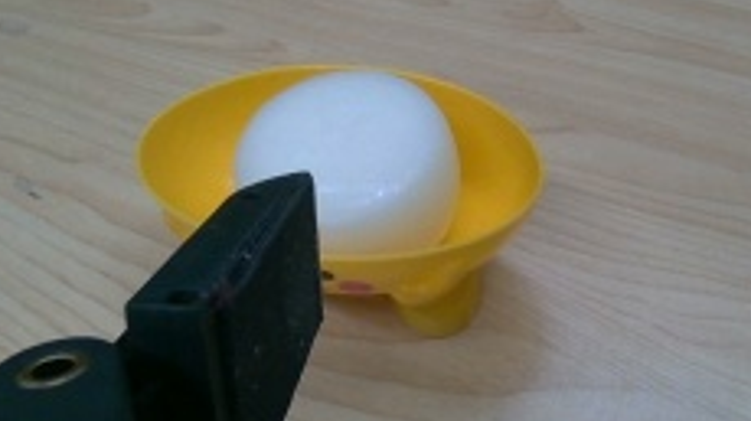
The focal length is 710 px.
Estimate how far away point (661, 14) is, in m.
0.331
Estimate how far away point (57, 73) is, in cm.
33.6
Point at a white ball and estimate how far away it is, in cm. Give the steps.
Pixel: (354, 125)
Edges: (236, 163), (458, 163)
Apparent size = 458 - 236 = 222 px
True size ~ 6.4 cm
Distance = focal length * true size / apparent size = 710 * 6.4 / 222 = 20.5 cm
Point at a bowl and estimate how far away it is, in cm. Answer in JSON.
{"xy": [429, 279], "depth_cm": 19.6}
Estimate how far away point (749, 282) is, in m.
0.237
